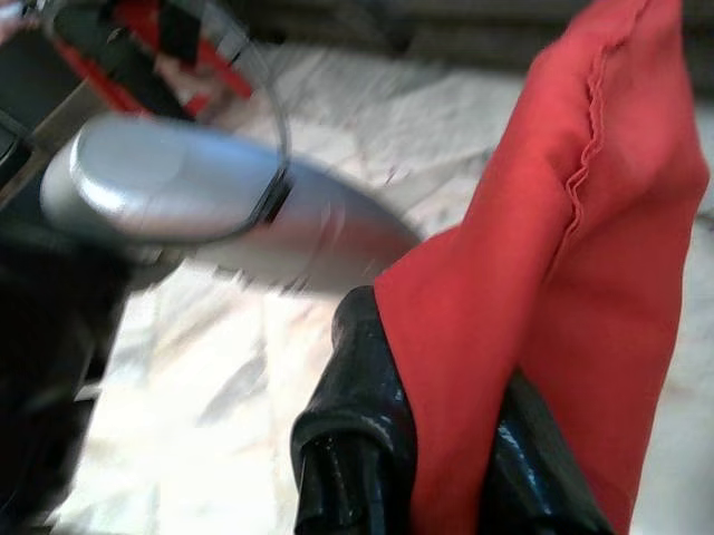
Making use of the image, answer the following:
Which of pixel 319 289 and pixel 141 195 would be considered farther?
pixel 319 289

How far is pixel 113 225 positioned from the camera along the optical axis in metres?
0.26

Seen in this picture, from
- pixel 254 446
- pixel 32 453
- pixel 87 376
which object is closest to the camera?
pixel 32 453

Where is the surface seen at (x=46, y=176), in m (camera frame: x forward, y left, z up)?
(0.265, 0.181, 0.052)

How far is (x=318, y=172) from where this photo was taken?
305mm

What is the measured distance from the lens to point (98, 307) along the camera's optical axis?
26.3cm

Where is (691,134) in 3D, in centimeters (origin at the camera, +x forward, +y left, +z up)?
(12.3, -9.2, 3.6)

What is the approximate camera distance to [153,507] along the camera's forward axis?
1063 millimetres

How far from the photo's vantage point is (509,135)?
0.10 metres

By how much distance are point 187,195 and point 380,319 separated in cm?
22.8

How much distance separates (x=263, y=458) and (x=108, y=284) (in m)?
0.83

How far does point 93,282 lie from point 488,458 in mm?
267

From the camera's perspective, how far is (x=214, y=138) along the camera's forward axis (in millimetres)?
286

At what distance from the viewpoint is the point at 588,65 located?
4.43 inches

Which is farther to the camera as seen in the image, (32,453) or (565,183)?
(32,453)

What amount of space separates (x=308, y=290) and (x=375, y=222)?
0.07 metres

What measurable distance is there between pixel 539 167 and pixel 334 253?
236 millimetres

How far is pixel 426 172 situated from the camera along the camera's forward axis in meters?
1.04

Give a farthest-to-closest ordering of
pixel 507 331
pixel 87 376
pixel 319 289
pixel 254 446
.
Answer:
pixel 254 446 > pixel 319 289 > pixel 87 376 > pixel 507 331

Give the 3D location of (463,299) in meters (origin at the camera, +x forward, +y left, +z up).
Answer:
(0.064, -0.015, -0.005)

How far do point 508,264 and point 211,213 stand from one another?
232mm

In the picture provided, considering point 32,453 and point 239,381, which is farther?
point 239,381

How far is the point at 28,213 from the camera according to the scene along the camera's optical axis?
0.26 meters
